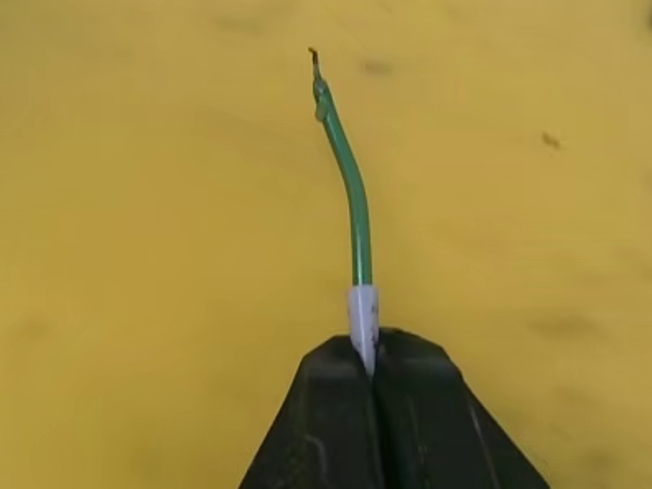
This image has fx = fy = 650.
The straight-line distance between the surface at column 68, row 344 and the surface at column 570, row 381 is 9.4 cm.
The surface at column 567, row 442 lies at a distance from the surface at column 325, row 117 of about 7.9 cm.
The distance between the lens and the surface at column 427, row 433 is 6.9 cm.
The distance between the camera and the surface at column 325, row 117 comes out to 13.6 cm.
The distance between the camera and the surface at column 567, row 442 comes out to 11.6 cm.
